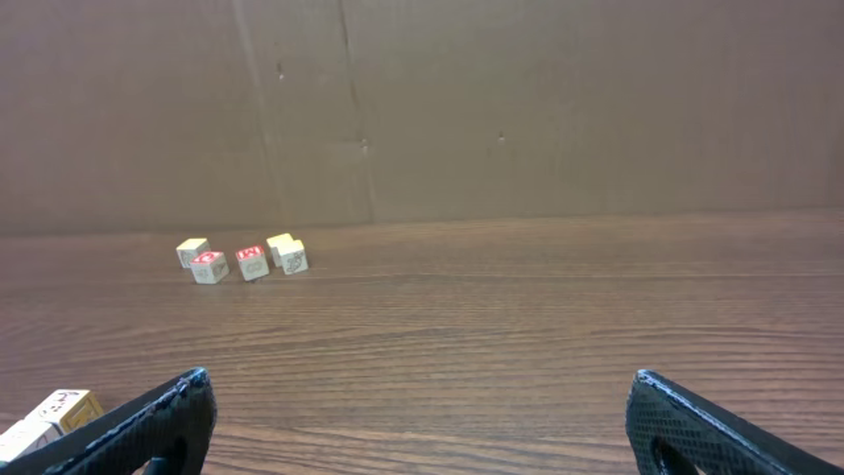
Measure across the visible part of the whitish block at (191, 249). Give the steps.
True span ≈ 3.9 cm
Edges: (180, 260), (203, 239)
Span in the image = sqrt((203 - 180)^2 + (260 - 239)^2) = 31 px
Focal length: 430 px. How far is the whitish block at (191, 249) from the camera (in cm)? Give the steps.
Depth = focal length * true span / span in the image = 430 * 3.9 / 31 = 54.1 cm
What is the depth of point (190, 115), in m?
0.622
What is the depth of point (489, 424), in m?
0.305
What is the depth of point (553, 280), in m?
0.460
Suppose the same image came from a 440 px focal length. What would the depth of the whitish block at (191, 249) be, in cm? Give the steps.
Depth = focal length * true span / span in the image = 440 * 3.9 / 31 = 55.4 cm
